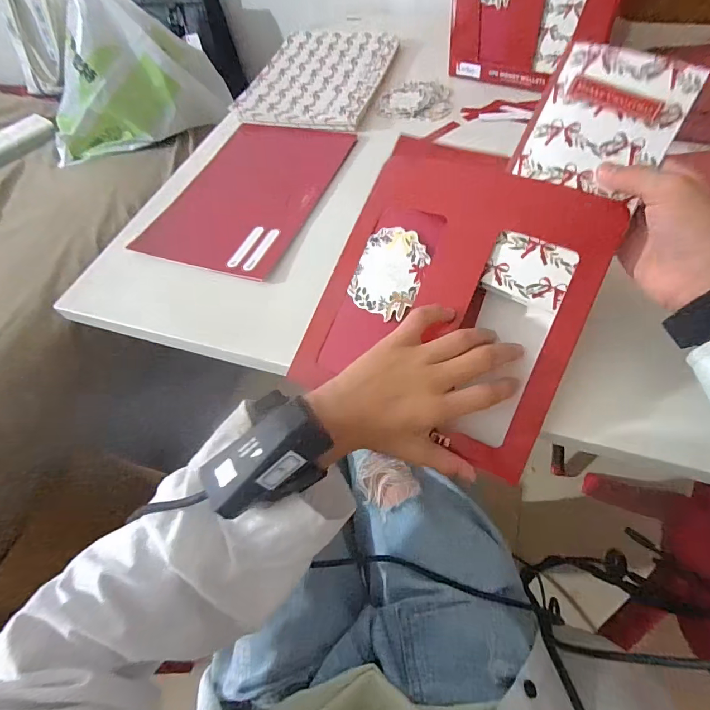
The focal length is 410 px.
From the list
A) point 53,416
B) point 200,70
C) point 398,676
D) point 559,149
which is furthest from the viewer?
point 200,70

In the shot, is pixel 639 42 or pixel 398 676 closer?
pixel 398 676

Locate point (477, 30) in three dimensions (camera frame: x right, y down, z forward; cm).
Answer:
(16.3, -42.8, 52.6)

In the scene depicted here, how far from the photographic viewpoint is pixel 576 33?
1.534 feet

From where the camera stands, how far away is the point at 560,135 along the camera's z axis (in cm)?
27.6

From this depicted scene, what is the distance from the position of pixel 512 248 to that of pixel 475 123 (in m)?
0.319

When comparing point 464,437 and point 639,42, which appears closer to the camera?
point 464,437

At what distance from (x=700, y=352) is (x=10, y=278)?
2.742 ft

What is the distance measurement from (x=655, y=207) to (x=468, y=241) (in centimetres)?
11.6

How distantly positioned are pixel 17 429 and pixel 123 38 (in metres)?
0.620

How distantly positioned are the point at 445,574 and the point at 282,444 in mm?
214

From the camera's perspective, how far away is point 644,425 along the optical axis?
0.942ft

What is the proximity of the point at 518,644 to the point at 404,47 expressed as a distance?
78.8 centimetres

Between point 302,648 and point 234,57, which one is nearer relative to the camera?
point 302,648

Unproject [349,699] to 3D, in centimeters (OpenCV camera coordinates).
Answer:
(-0.3, 25.5, 30.9)

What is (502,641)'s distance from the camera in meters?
0.332

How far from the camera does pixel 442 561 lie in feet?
1.116

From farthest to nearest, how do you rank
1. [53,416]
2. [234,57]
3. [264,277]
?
[234,57], [53,416], [264,277]

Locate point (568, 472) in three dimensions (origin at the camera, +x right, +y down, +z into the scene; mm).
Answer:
(408, 223, 763)

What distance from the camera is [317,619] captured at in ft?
1.136

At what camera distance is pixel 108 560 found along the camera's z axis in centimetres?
23.1

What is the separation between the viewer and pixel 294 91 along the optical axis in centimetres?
58.6

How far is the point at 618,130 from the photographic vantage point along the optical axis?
0.861 feet
